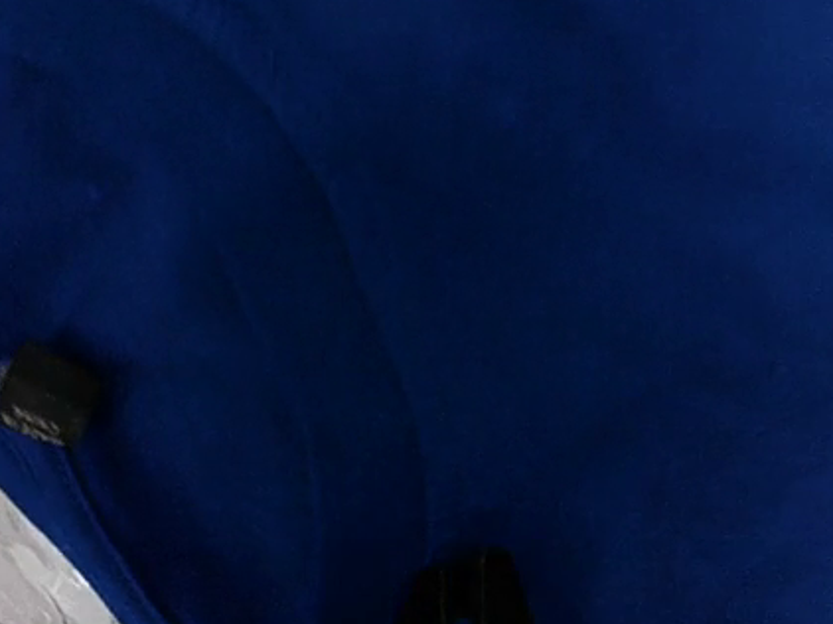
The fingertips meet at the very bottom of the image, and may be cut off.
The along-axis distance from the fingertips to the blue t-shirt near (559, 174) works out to 2 centimetres.
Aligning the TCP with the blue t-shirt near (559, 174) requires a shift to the right.
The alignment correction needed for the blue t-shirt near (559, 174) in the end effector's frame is 1 centimetre to the right and 6 centimetres up.
